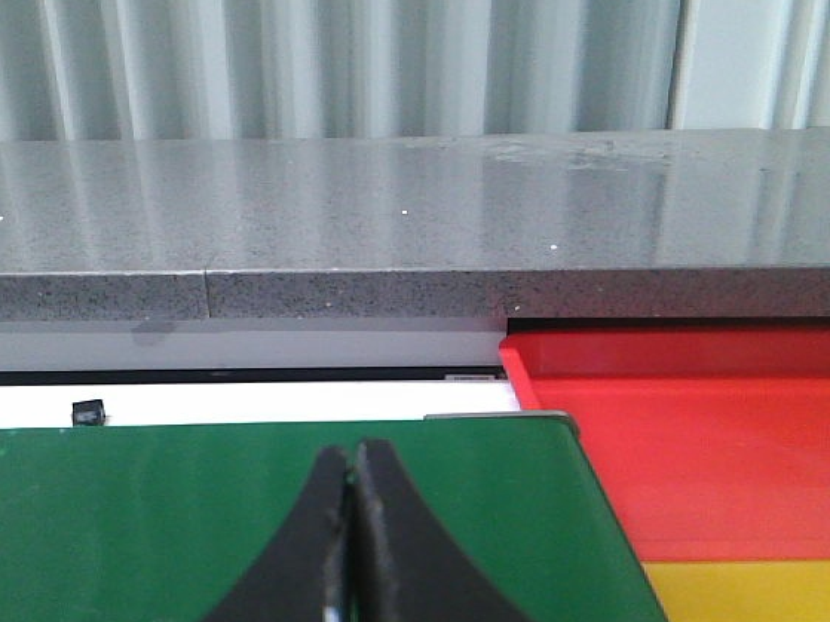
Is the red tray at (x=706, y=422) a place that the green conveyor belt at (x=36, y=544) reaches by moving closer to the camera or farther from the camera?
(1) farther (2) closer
(1)
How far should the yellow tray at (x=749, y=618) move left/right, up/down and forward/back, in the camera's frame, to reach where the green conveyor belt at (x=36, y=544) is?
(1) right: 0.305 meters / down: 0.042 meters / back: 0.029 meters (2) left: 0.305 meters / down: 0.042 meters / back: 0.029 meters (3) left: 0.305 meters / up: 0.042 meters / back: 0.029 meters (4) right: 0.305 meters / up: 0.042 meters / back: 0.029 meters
(3)
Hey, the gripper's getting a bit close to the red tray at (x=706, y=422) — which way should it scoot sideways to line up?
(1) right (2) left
(1)
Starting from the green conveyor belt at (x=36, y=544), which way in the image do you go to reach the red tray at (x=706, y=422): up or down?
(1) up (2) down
(1)
